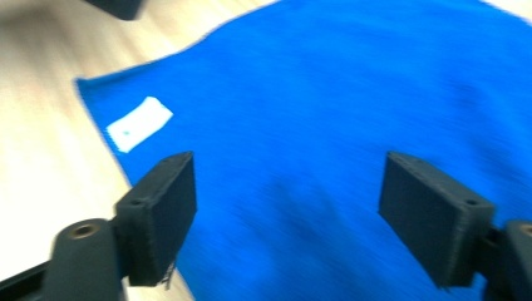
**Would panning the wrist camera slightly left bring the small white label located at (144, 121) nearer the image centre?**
Yes.

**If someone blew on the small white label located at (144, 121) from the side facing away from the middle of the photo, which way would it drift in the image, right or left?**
Right.

